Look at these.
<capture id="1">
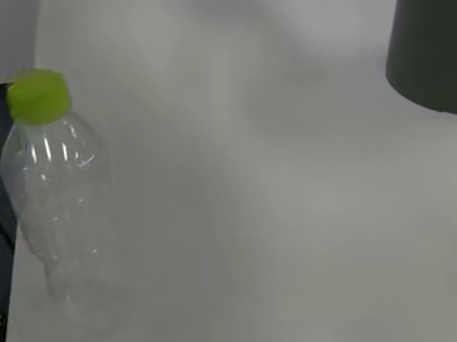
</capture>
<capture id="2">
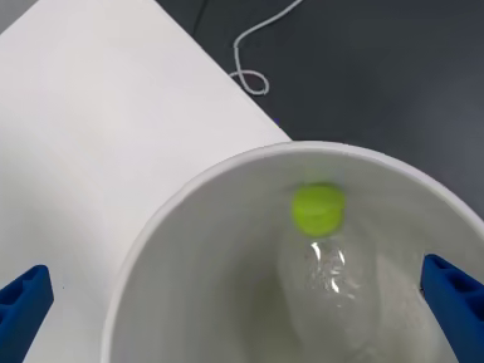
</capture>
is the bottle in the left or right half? right
